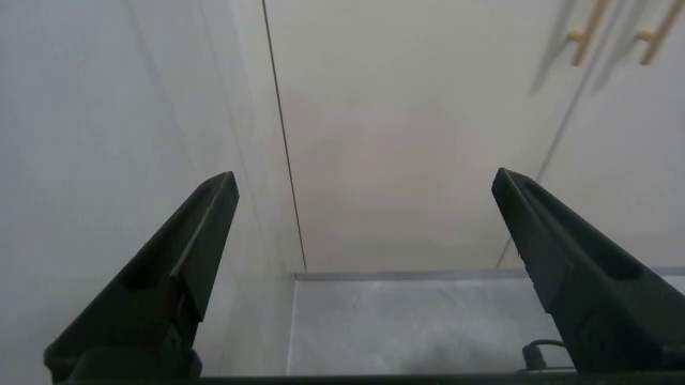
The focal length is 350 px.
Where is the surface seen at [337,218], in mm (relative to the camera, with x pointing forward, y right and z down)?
(599, -4, 36)

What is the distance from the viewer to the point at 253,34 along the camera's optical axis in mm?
371

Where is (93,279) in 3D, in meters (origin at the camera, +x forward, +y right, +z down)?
(0.175, -0.125, 0.042)

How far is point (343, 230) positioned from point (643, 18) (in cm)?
48.4

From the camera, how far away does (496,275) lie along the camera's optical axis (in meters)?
0.779

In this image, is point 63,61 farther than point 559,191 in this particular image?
No

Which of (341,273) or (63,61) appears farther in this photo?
(341,273)

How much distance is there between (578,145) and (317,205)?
40.2 cm

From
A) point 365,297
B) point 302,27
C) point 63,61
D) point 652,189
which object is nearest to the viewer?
point 63,61

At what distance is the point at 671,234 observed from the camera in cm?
65.5

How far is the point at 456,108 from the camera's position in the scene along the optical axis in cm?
44.9

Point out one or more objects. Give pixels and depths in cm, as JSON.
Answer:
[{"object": "floor", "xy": [406, 321], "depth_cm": 73.6}]

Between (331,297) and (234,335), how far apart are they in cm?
41.3

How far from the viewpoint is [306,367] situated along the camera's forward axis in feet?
2.196

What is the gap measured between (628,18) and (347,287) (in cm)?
64.9

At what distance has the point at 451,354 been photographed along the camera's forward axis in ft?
2.267

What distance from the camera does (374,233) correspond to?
0.632m

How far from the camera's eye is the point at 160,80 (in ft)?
0.768
